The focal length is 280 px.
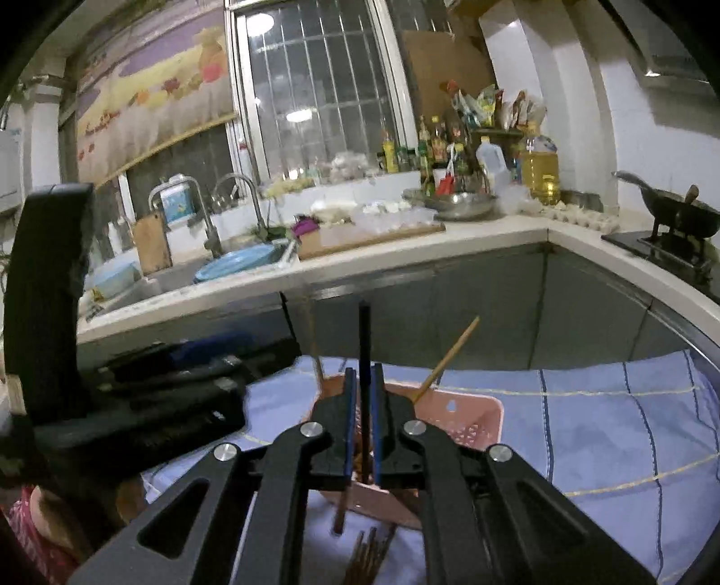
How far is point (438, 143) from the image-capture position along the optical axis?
3.301 ft

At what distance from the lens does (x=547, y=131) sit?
2.381 feet

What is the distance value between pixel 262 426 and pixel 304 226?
70.8 cm

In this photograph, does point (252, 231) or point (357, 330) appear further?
point (252, 231)

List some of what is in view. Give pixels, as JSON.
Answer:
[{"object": "dark chopstick", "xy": [365, 342]}]

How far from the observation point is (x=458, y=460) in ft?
0.214

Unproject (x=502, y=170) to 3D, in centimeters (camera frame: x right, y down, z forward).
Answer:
(50.6, -49.5, 82.0)

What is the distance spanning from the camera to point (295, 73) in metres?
0.961

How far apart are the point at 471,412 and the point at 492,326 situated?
605 millimetres

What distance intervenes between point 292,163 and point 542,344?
128.1 centimetres

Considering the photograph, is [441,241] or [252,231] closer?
[441,241]

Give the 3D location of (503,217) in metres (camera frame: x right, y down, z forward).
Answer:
(0.452, -0.291, 0.773)

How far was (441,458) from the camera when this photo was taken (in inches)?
2.61

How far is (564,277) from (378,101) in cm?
114.4

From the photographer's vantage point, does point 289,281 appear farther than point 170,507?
Yes

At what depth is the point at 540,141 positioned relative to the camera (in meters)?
0.670

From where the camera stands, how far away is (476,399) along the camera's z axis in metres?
0.209

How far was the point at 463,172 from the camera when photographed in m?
0.899
